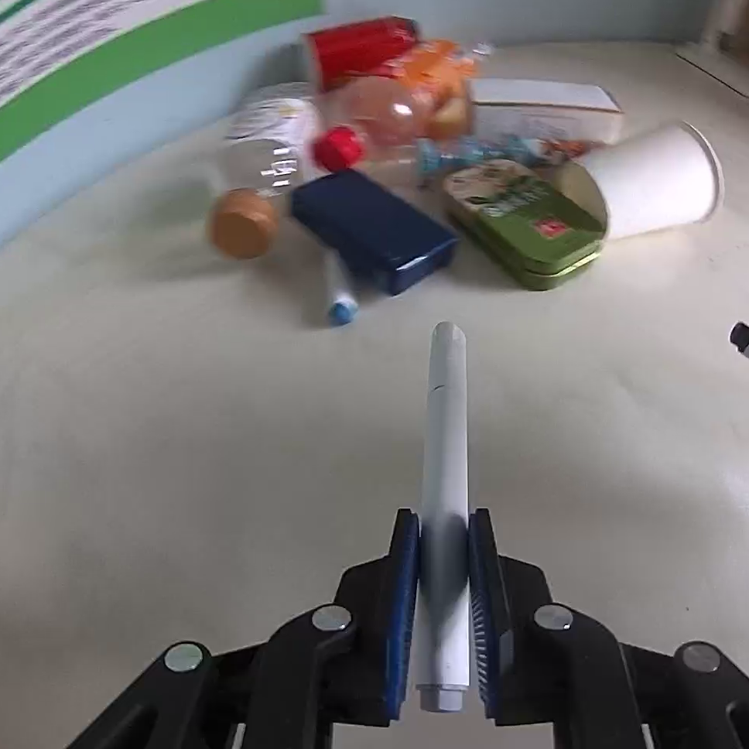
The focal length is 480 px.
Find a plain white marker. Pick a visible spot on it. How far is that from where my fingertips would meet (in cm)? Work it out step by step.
Where the fingertips would meet: pixel (443, 550), depth ≈ 13.1 cm
Plain white marker: pixel (446, 468), depth ≈ 13.2 cm
Forward = object depth − fingertip depth = 13.2 − 13.1 = 0.1 cm
Right of the fingertips ≈ 0.1 cm
Down from the fingertips ≈ -2.3 cm
Straight-line distance = √(forward² + right² + down²) = √(0.1² + 0.1² + (-2.3)²) = 2.3 cm
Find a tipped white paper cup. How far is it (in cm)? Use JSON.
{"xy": [658, 178], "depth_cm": 23.6}
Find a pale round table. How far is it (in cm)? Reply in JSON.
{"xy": [132, 476], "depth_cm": 21.1}
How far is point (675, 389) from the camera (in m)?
0.24
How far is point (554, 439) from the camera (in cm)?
22.9
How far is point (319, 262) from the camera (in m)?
0.28
